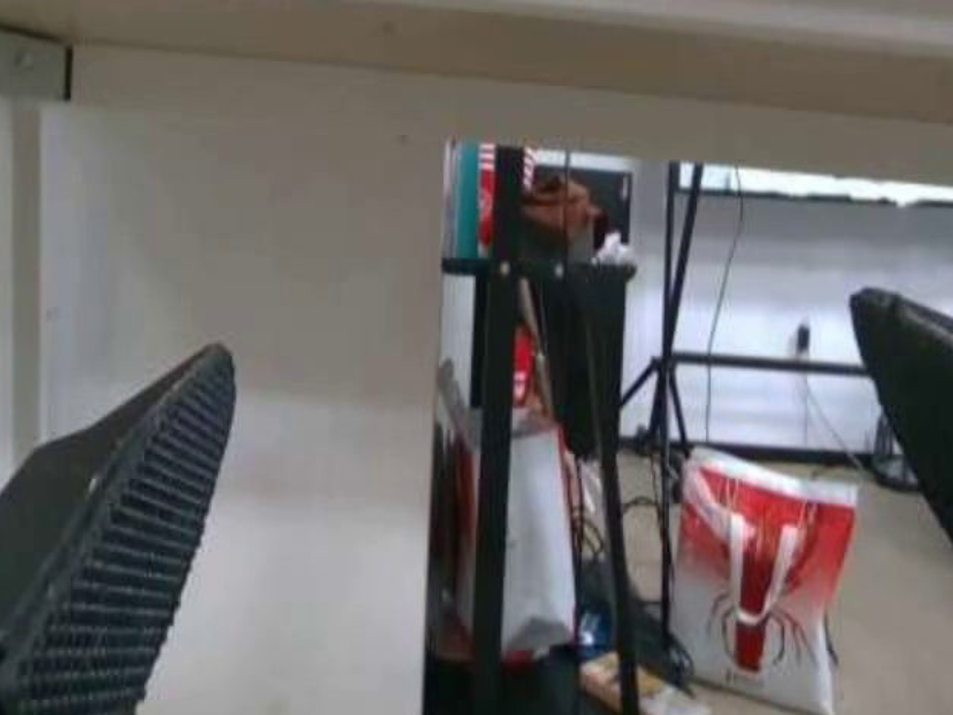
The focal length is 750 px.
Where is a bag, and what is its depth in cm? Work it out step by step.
Location: (765, 533)
Opposite edges: (675, 576), (834, 592)
Apparent size = √((834 - 675)² + (592 - 576)²) = 160 px
Real size ≈ 26.6 cm
Depth = focal length × real size / apparent size = 750 × 26.6 / 160 = 124.7 cm
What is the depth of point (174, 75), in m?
0.715
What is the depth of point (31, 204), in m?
0.768
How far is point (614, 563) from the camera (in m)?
1.016
